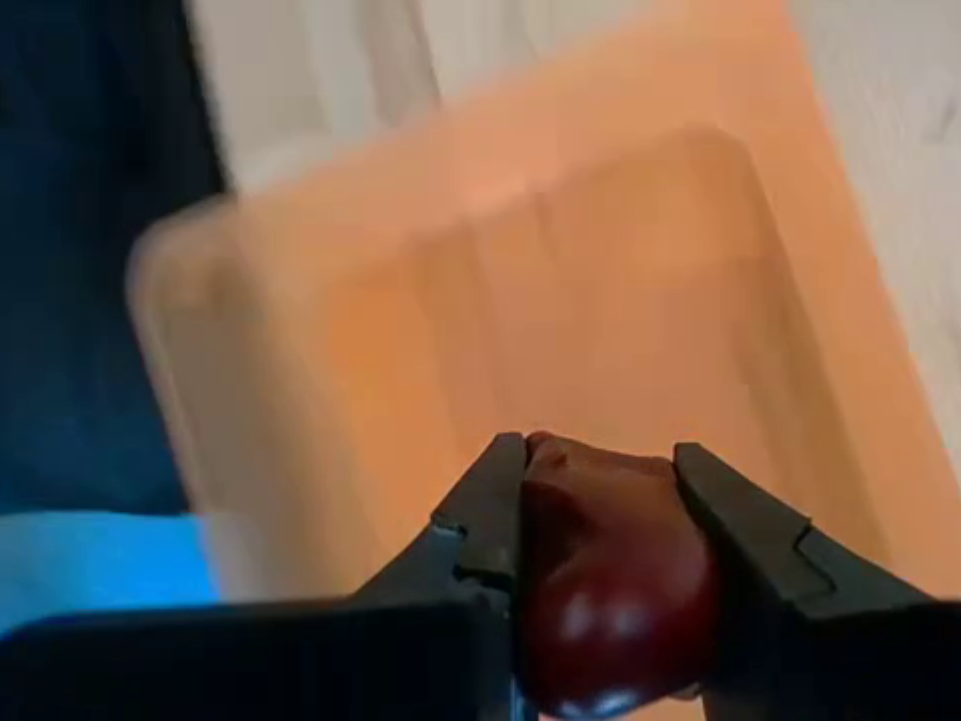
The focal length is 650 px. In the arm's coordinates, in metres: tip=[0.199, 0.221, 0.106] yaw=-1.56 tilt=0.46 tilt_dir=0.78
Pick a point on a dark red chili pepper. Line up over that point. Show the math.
Dark red chili pepper: pixel (605, 581)
Going straight down, the gripper lands at: (618, 468)
Gap right in the picture ≈ 0.008 m
Gap up in the picture ≈ -0.004 m
Picture right, in the arm's axes = (cos(yaw), sin(yaw)) = (cos(-1.56), sin(-1.56)) = (0.011, -1.000)
Picture up, in the arm's axes = (-sin(yaw), cos(yaw)) = (1.000, 0.011)
Move = gap right × picture right + gap up × picture up = 0.008 × (0.011, -1.000) + (-0.004) × (1.000, 0.011) = (-0.004, -0.008) m
Goal = tip + move = (0.199, 0.221) + (-0.004, -0.008) = (0.195, 0.213) m
Length of the move = √((-0.004)² + (-0.008)²) = 0.009 m
Lined up already (within 0.02 m)? 0.009 < 0.02, so yes
